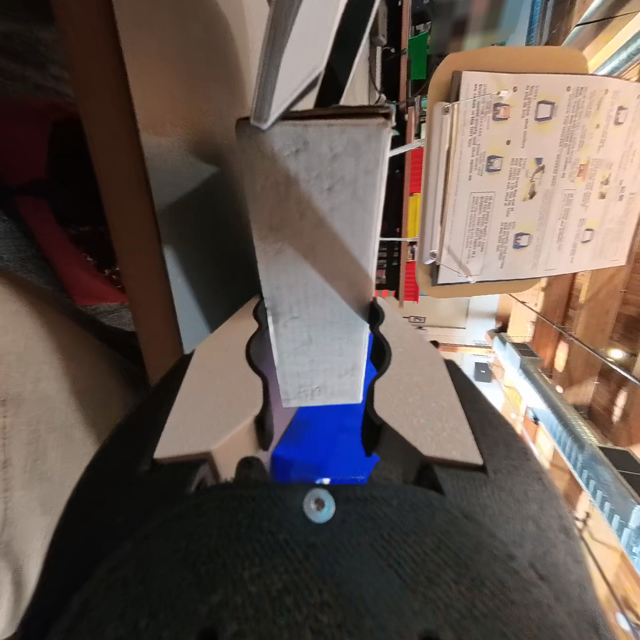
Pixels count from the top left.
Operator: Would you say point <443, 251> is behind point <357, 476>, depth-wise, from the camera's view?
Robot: yes
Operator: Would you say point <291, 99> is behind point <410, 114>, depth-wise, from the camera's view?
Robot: no
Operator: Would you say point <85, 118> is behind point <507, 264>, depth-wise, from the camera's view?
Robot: no
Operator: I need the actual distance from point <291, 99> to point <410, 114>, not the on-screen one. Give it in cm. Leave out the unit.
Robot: 194.3
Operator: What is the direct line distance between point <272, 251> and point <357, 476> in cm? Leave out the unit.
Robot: 18.3
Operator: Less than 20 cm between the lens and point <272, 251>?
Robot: yes
